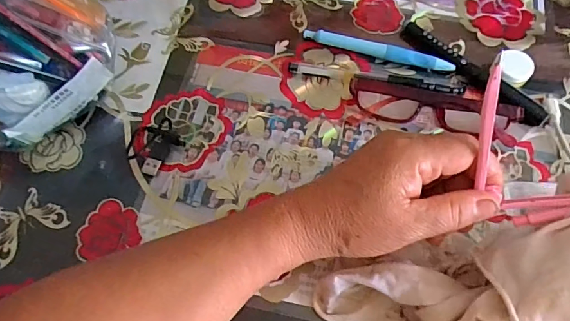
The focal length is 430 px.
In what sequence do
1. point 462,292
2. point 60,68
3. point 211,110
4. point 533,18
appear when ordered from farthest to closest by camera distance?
point 533,18
point 211,110
point 60,68
point 462,292

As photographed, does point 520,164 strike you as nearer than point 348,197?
No

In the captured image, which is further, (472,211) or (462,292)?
(462,292)

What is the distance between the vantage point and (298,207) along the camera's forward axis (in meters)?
0.244

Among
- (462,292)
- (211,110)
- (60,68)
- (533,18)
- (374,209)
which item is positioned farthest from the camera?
(533,18)

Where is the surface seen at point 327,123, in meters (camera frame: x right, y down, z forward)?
(0.034, -0.030, 0.348)

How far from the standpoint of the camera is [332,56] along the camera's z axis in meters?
0.376

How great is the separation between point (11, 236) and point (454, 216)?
0.973 ft

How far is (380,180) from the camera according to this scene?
230mm

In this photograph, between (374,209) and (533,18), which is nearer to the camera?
(374,209)

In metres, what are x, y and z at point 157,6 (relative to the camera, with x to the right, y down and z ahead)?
(-0.118, -0.142, 0.396)

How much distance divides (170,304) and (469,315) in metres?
0.165

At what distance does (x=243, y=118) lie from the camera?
1.143 ft

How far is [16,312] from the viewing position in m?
0.223

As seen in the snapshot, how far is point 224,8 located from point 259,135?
138mm

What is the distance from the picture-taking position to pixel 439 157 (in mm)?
232

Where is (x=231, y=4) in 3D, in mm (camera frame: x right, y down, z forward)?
(-50, -146, 401)

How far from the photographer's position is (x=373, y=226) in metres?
0.230

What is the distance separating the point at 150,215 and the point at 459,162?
0.698 ft

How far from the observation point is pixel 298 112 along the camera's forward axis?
353 millimetres

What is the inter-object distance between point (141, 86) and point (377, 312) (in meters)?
0.255

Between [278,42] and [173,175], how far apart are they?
6.00 inches

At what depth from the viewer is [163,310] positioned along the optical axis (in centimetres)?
22.0
